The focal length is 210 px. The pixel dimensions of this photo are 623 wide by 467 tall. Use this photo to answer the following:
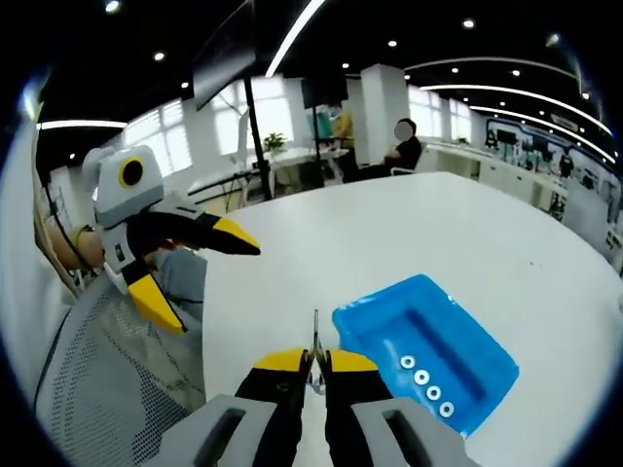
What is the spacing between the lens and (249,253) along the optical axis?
0.176m

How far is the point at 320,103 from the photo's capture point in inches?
57.47

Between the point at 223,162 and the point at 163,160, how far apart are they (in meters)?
1.357

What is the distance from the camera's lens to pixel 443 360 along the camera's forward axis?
16.7 centimetres

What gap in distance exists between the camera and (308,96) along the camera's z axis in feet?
5.057

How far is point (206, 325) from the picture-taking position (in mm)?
252

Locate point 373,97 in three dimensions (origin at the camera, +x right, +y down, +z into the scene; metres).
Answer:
(1.122, -2.889, 3.032)

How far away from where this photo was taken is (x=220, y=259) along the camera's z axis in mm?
402

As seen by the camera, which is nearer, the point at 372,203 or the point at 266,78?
the point at 372,203

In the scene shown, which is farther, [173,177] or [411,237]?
[173,177]

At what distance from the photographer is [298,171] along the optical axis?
2568 mm

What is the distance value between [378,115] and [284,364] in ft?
13.679

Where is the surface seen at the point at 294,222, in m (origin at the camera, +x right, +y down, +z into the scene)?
(-0.050, -0.066, 0.510)

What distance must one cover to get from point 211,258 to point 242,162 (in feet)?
1.546

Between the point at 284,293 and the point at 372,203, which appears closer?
the point at 284,293

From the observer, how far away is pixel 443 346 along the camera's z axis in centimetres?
17.9

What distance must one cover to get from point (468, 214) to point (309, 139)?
157.38 inches

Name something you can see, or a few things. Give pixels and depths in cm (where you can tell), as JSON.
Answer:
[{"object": "thin dark metal tweezers", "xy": [315, 337]}, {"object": "broad white tabletop", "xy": [388, 223], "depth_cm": 45.1}, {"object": "shallow blue rectangular plastic container", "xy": [458, 337], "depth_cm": 16.2}]
